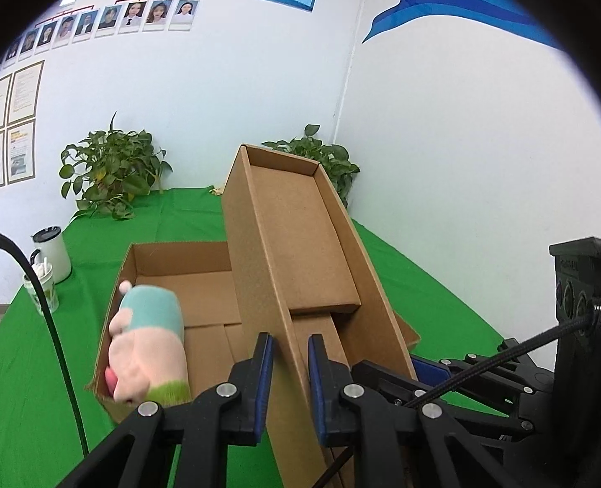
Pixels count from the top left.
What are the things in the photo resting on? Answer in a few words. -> A table with a green covering
How far away does the long narrow cardboard box at <300, 233> sit from the point where this was shot in millimeters? -> Approximately 181 mm
Which of these two is further from the camera: the spot at <152, 165>, the spot at <314, 283>? -> The spot at <152, 165>
How far is the long narrow cardboard box at <300, 233> to the spot at <125, 234> in millimeters? -> Approximately 721 mm
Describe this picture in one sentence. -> A black robot gripper is at an open, tilted cardboard box, with a soft plush toy in another open box behind it, and potted plants and a mug further back on a green surface.
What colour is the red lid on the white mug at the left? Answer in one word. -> Black
depth of the big open cardboard box at <179, 255>
(in millimeters) -> Approximately 504 mm
